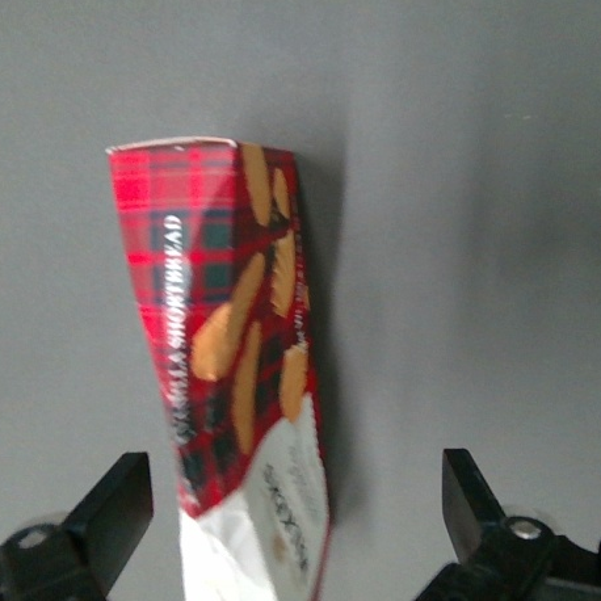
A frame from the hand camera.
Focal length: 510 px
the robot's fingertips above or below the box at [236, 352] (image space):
below
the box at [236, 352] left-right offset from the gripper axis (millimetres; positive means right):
-21
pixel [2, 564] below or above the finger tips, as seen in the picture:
below
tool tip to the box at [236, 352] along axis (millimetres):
22
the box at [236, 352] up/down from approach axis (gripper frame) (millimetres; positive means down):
-28
